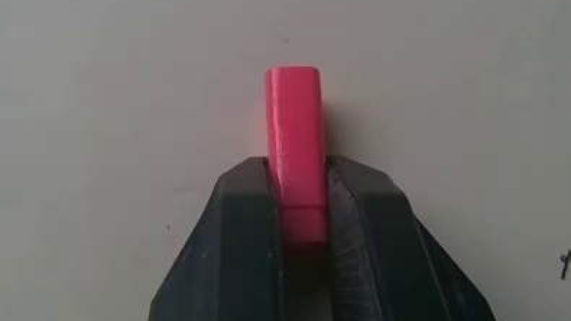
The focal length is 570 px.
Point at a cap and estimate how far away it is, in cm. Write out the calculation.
Location: (297, 152)
Edges: (293, 66), (299, 245)
Span in the image = √((299 - 293)² + (245 - 66)²) = 179 px
Actual span ≈ 3.1 cm
Distance = focal length · actual span / span in the image = 570 · 3.1 / 179 = 9.9 cm
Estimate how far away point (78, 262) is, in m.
0.096
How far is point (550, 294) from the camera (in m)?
0.096
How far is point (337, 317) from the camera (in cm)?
8.5
